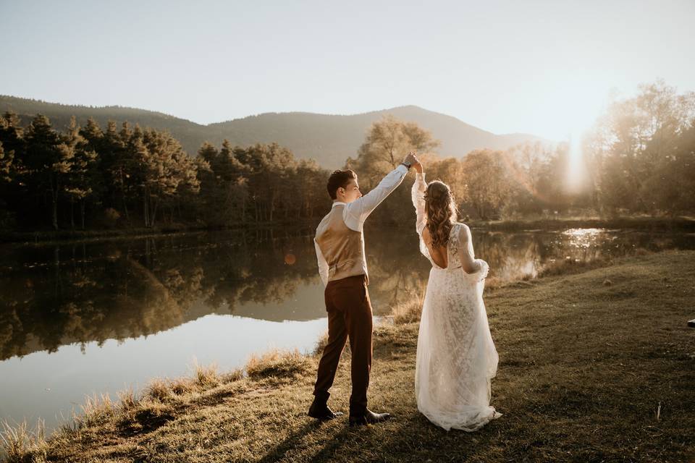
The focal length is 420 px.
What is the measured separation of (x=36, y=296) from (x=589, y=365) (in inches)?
754

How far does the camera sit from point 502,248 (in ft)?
86.5

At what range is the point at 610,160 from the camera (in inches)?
1459

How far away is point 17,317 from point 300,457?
1442 centimetres

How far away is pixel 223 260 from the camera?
25.7m

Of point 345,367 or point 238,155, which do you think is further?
point 238,155

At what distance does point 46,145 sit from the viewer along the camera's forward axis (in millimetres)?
38812

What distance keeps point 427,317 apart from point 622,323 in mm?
5113

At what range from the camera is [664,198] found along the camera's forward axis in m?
31.5

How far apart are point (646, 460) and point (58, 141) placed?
47.9m

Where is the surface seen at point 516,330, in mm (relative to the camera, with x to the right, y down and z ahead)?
(3269, 1911, 8062)

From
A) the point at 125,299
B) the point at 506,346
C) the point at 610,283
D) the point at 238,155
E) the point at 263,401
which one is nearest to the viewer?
the point at 263,401

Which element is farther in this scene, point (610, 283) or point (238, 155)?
point (238, 155)

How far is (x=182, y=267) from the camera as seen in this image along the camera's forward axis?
2328 centimetres

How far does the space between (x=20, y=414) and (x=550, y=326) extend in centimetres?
949

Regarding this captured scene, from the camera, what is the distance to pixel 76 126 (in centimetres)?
4591

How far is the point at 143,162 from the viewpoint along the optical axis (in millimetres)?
45812

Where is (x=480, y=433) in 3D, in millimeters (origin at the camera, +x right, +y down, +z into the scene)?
(1243, 1893, 3900)

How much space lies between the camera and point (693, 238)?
24.1m

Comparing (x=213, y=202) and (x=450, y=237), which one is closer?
(x=450, y=237)

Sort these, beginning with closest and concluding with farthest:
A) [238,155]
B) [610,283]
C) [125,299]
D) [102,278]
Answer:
1. [610,283]
2. [125,299]
3. [102,278]
4. [238,155]

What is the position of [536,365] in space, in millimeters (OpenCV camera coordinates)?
(2680, 1909, 5926)

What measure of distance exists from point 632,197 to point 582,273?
26.6 metres
